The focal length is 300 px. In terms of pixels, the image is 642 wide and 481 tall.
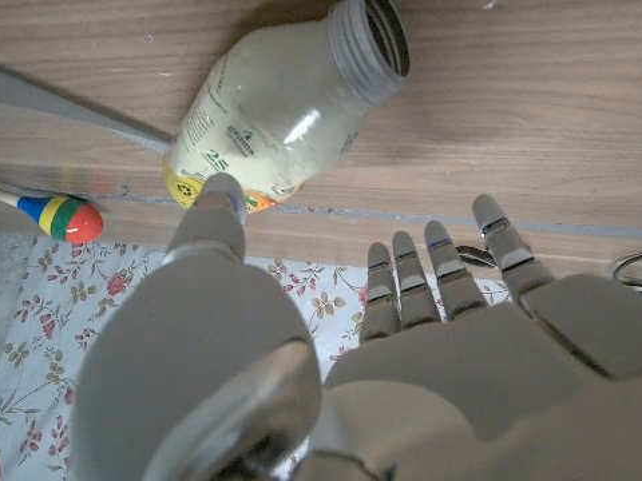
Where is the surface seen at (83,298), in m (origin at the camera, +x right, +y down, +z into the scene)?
(-0.546, 0.126, 0.754)

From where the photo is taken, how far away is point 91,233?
1.512 ft

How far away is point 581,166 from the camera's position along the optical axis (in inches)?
7.91

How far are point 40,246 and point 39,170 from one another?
57.6 centimetres

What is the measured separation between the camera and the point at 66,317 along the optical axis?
75.0cm

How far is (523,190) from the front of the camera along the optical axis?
242 millimetres

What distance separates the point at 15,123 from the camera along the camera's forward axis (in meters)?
0.291

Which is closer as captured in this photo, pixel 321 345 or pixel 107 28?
pixel 107 28

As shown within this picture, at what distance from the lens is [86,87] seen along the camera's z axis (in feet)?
0.732

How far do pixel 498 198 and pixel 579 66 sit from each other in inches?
5.46

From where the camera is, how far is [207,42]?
168mm

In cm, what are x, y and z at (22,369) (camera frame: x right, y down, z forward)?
(-66.2, 26.7, 73.7)

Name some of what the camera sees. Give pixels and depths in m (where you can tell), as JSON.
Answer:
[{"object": "loose strip", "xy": [39, 99], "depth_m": 0.231}, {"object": "pale plastic bottle", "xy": [286, 114]}, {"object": "colourful maraca", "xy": [60, 218], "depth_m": 0.437}]

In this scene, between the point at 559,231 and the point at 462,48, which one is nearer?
the point at 462,48

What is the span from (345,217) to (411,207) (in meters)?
0.085

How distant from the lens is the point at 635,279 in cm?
39.8

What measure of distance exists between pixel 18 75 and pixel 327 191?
0.230 meters

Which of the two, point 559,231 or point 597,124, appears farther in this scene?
point 559,231
